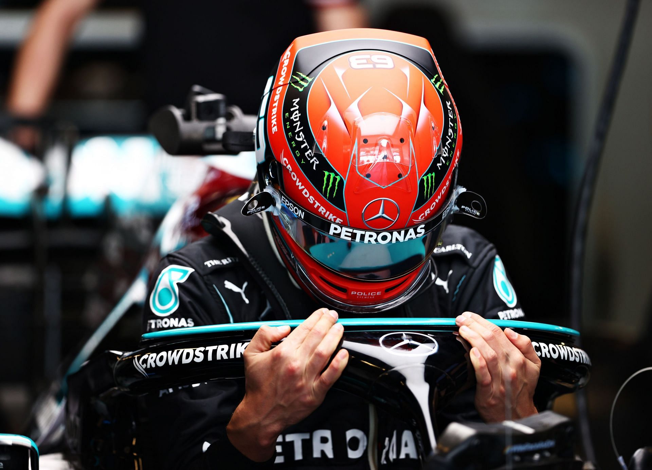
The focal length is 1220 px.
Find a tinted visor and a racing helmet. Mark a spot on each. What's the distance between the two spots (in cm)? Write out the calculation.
Tinted visor: at (362, 243), depth: about 142.8 cm
Racing helmet: at (358, 165), depth: about 140.7 cm
Offset across the image: about 9.0 cm
Depth offset = 142.8 - 140.7 = 2.1 cm
Total distance = sqrt(offset across the image^2 + depth offset^2) = sqrt(9.0^2 + 2.1^2) = 9.2 cm
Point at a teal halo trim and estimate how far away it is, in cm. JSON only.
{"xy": [350, 321], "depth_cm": 131.2}
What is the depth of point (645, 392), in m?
1.508
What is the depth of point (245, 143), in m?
1.668
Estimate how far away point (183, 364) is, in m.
1.312
